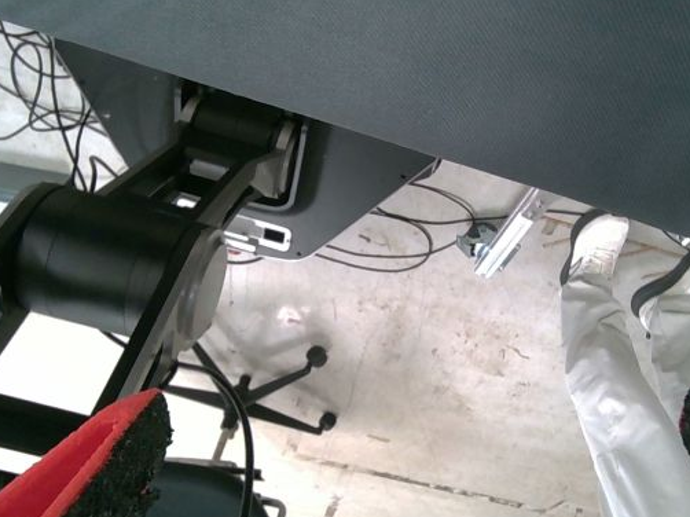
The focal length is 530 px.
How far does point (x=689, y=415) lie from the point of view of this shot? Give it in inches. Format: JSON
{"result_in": 3.6}
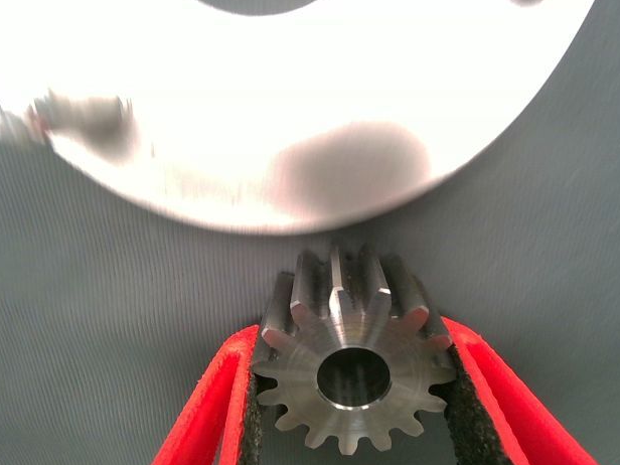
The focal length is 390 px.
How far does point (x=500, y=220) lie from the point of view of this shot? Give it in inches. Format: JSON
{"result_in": 3.8}
